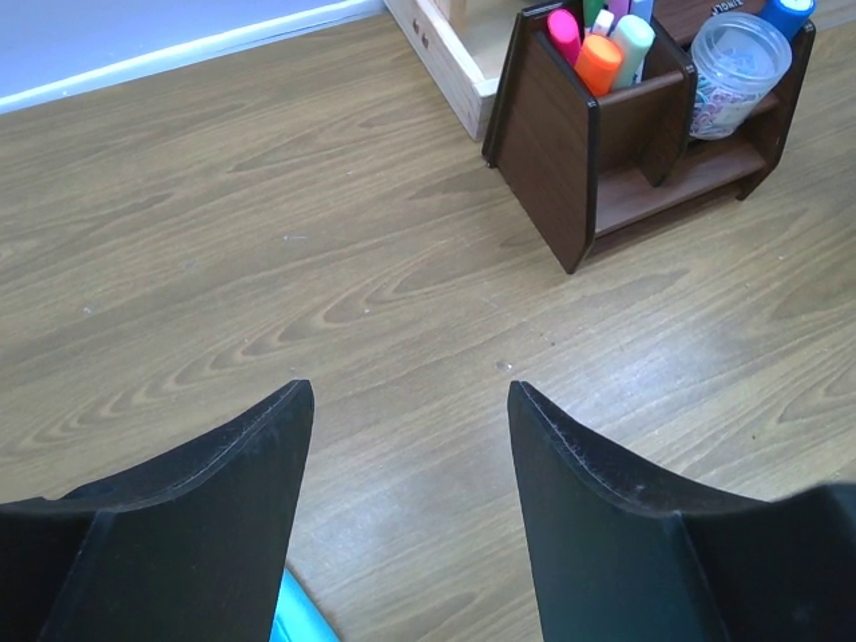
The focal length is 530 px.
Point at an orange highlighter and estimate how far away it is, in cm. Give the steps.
Pixel: (598, 63)
Edges: (578, 59), (617, 73)
Apparent size = sqrt((617 - 578)^2 + (73 - 59)^2) = 41 px
Physical size: about 2.5 cm
Distance from the camera = focal length * physical size / apparent size = 530 * 2.5 / 41 = 32.3 cm
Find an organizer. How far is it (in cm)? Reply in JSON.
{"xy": [590, 166], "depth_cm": 33.6}
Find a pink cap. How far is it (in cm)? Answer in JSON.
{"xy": [563, 27], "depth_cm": 32.1}
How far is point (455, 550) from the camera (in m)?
0.33
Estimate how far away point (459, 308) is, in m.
0.40
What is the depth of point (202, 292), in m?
0.40
